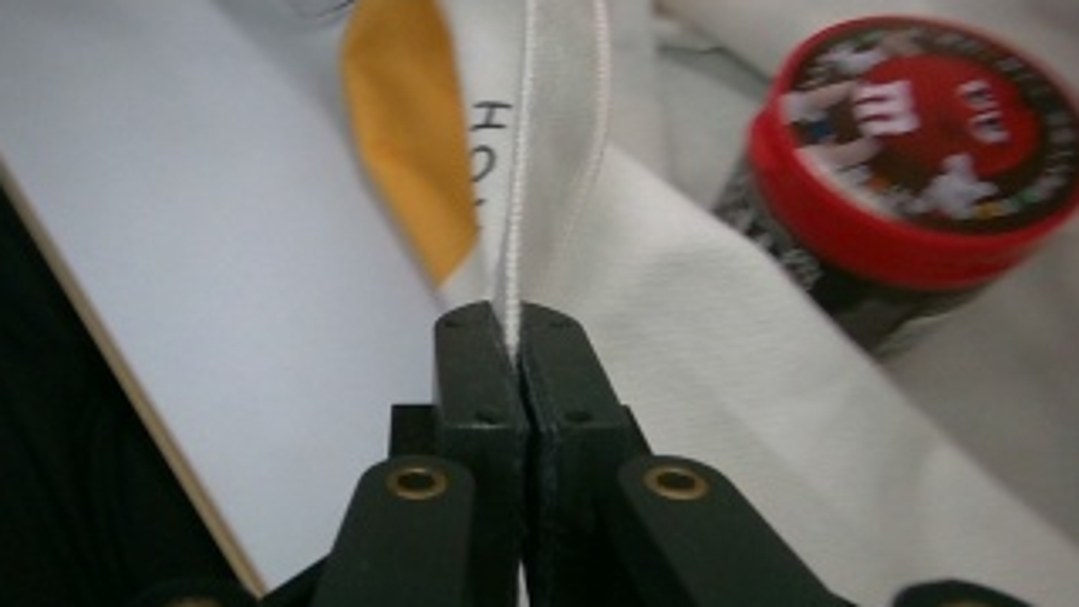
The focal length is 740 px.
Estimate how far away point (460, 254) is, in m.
0.214
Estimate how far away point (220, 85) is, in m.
0.268
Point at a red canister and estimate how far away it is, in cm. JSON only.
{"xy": [918, 170], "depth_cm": 14.4}
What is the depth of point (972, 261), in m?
0.142
